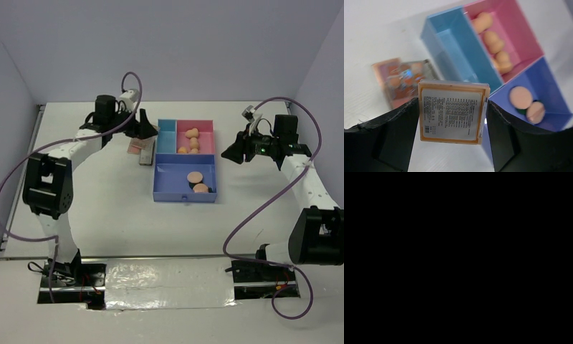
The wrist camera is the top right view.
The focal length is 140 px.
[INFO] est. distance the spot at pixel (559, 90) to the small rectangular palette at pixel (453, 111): 320 millimeters
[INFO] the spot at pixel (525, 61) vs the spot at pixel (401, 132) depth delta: 260 millimeters
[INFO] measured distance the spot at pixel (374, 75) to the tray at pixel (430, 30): 127 millimeters
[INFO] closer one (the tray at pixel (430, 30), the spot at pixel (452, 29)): the tray at pixel (430, 30)
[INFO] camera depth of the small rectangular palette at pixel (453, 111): 139 millimeters
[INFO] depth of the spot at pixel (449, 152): 282 millimeters
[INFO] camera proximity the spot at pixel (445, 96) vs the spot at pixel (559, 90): the spot at pixel (445, 96)
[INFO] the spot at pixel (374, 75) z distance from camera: 246 millimeters
